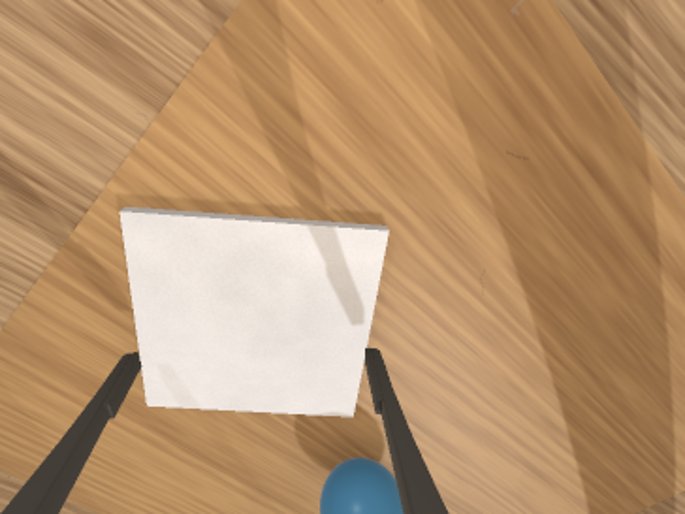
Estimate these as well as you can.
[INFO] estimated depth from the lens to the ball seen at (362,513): 15.8 cm
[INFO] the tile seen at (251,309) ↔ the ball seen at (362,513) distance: 9.7 cm
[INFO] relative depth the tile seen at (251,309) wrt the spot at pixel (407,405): -3.9 cm
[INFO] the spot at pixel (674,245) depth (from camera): 14.7 cm
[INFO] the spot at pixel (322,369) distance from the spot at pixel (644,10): 15.8 cm
